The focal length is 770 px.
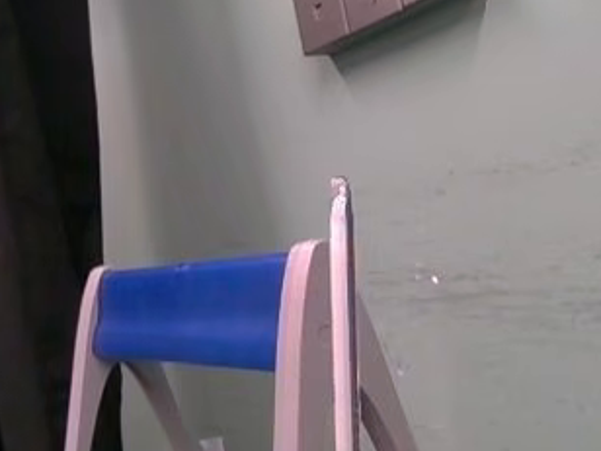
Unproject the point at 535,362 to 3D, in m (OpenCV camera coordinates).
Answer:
(0.237, 0.138, 0.777)

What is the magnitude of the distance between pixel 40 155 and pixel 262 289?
685 millimetres

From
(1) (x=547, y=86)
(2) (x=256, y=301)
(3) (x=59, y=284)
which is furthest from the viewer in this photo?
(3) (x=59, y=284)

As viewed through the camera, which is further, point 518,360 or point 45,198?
point 45,198

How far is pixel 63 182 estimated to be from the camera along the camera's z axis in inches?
49.86

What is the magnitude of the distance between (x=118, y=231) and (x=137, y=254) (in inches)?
3.40

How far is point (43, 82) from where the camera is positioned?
1.261 metres

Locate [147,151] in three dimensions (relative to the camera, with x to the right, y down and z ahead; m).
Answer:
(-0.274, -0.133, 1.373)

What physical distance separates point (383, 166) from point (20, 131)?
0.486 meters

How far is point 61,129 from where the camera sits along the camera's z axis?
1.271 m

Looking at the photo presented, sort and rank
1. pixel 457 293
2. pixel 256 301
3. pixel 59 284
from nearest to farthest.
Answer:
1. pixel 256 301
2. pixel 457 293
3. pixel 59 284

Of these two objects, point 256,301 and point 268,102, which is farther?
point 268,102

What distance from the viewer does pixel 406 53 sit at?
2.812 ft

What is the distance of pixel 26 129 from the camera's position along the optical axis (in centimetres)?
102.9

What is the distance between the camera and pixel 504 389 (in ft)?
2.668

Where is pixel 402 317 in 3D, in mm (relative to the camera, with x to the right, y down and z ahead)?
(122, 110, 922)

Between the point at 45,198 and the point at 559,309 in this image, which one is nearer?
the point at 559,309

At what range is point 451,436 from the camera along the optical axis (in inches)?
34.73

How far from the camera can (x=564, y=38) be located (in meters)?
0.702

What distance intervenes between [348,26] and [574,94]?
0.280m

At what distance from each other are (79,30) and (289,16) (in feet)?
1.558

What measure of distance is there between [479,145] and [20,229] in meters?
0.586

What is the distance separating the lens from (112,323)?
2.025 ft
